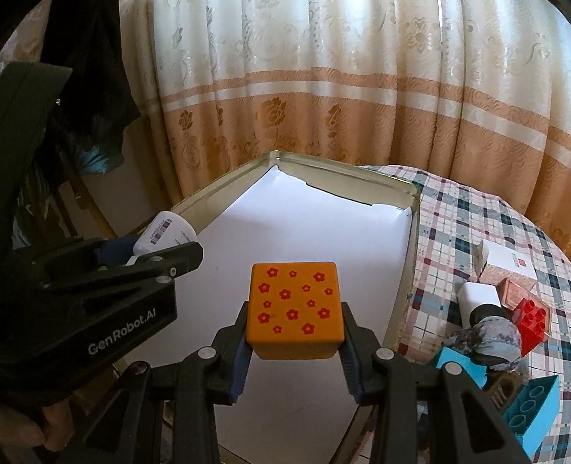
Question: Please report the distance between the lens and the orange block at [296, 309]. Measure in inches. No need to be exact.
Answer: 4in

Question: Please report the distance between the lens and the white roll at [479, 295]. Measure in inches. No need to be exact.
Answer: 6in

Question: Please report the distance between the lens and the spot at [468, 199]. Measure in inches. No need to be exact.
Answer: 11in

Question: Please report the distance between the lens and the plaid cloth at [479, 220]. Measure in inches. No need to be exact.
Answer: 10in

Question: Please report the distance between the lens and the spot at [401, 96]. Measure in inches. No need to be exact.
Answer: 15in

